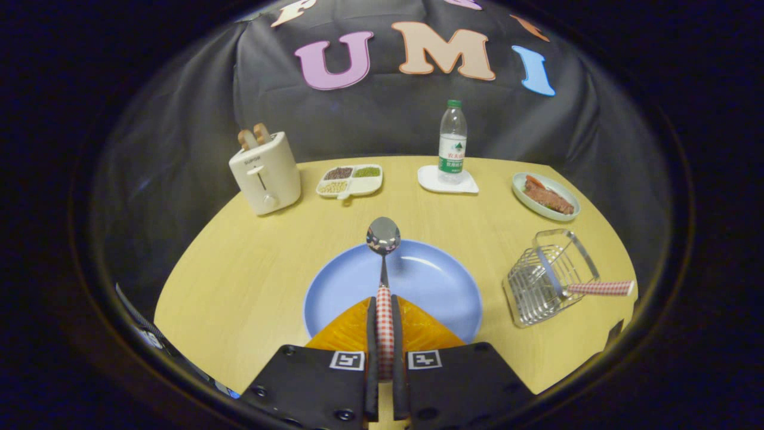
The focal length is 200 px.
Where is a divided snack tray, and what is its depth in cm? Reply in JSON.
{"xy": [362, 186], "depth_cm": 44.0}
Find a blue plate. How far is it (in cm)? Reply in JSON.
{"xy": [431, 279], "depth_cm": 24.8}
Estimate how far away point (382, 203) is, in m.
0.405
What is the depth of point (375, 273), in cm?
26.3
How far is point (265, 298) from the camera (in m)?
0.239
